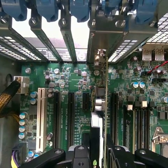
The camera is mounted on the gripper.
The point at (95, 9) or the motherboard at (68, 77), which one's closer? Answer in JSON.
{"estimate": "point at (95, 9)"}
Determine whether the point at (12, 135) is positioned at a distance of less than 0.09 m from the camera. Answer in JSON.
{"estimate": false}
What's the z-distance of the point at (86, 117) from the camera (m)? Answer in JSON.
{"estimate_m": 0.199}
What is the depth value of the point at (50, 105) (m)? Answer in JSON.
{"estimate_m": 0.198}
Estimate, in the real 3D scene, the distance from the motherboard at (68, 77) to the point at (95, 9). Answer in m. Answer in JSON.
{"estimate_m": 0.121}
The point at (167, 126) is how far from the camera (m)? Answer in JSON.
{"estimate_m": 0.197}
